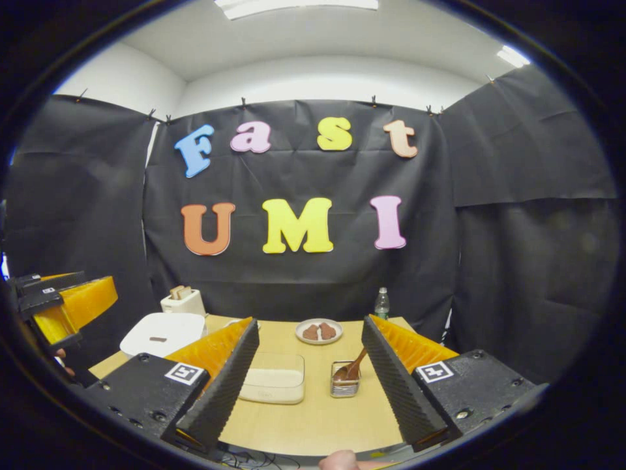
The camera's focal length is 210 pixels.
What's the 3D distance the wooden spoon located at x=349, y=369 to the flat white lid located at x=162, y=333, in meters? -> Roughly 0.540 meters.
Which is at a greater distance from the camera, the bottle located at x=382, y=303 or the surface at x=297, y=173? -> The surface at x=297, y=173 is further.
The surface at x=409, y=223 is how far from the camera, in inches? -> The depth is 41.0 inches.
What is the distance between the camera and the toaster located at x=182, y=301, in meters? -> 0.721 meters, roughly.
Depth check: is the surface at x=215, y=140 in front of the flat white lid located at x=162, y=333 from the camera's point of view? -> No
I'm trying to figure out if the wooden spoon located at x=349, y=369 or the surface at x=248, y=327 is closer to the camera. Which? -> The closer one is the surface at x=248, y=327.
